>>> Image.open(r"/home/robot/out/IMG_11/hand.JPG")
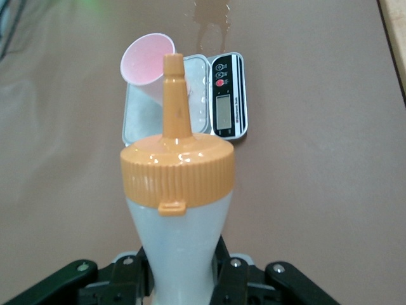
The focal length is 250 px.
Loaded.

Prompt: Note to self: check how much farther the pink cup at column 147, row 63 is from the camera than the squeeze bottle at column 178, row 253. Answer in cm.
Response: 21.0 cm

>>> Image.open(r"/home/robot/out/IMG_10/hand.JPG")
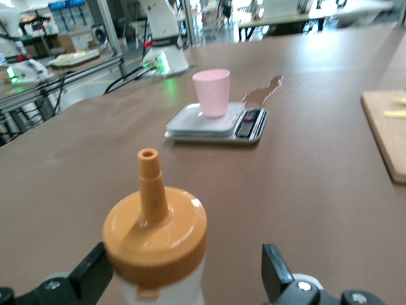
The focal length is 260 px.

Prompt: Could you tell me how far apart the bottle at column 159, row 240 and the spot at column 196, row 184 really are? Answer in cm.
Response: 31.6 cm

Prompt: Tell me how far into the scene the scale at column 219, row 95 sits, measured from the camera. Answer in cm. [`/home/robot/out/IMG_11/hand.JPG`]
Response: 37.4 cm

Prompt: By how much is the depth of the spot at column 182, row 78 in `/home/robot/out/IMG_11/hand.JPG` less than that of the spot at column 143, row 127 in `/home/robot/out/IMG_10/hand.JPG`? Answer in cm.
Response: 55.7 cm

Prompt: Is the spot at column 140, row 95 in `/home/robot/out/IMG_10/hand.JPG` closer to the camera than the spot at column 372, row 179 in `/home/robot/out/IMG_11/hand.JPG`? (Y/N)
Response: N

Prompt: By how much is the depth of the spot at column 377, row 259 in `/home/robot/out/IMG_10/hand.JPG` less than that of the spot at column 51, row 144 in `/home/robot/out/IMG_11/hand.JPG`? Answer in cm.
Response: 22.9 cm

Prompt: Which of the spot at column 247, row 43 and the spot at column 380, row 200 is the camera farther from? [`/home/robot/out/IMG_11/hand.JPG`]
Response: the spot at column 247, row 43

